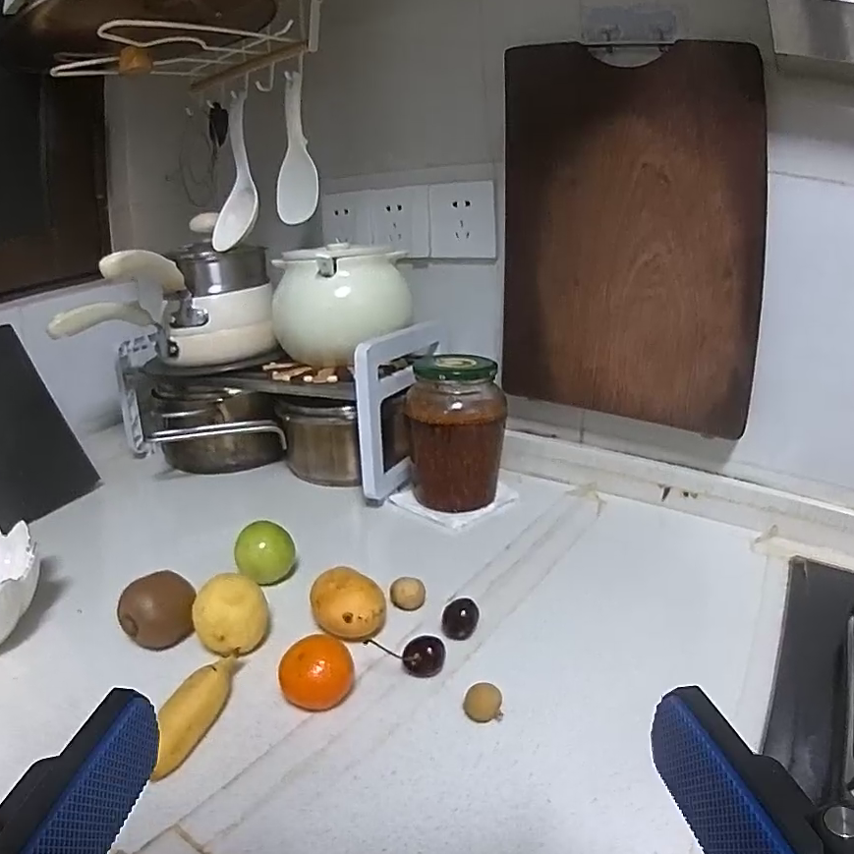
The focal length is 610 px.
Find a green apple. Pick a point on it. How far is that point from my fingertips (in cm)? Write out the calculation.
Where the fingertips would meet: at (407, 682), depth ≈ 12.9 cm
Green apple: at (264, 550), depth ≈ 48.2 cm
Ahead = object depth − fingertip depth = 48.2 − 12.9 = 35.3 cm
Right of the fingertips ≈ -11.3 cm
Down from the fingertips ≈ -0.8 cm
Total distance = √(ahead² + right² + down²) = √(35.3² + (-11.3)² + (-0.8)²) = 37.1 cm
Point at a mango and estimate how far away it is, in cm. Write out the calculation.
Pixel: (348, 602)
Edges: (310, 604), (386, 604)
Apparent span = 386 − 310 = 76 px
Real span ≈ 5.5 cm
Depth = focal length × real span ÷ apparent span = 610 × 5.5 ÷ 76 = 44.1 cm
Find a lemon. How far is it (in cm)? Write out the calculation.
Pixel: (229, 614)
Edges: (231, 572), (231, 657)
Apparent span = 657 − 572 = 85 px
Real span ≈ 6.0 cm
Depth = focal length × real span ÷ apparent span = 610 × 6.0 ÷ 85 = 43.1 cm
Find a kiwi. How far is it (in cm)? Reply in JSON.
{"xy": [154, 608], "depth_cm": 40.8}
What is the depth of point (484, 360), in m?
0.58
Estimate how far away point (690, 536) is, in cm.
55.2
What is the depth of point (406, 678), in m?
0.39
